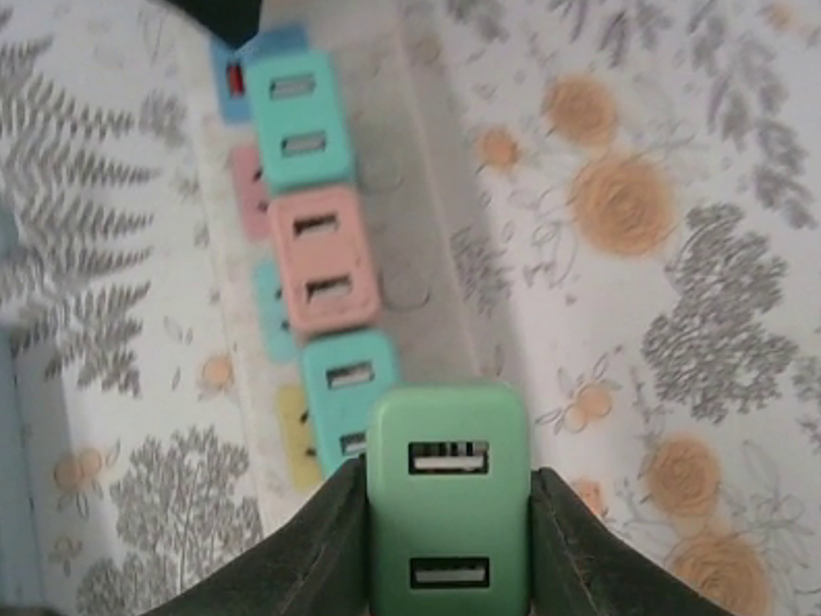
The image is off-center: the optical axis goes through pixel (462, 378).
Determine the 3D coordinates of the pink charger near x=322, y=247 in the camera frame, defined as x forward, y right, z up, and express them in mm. (222, -38, 35)
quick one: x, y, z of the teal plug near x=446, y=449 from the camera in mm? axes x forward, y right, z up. (128, -2, -11)
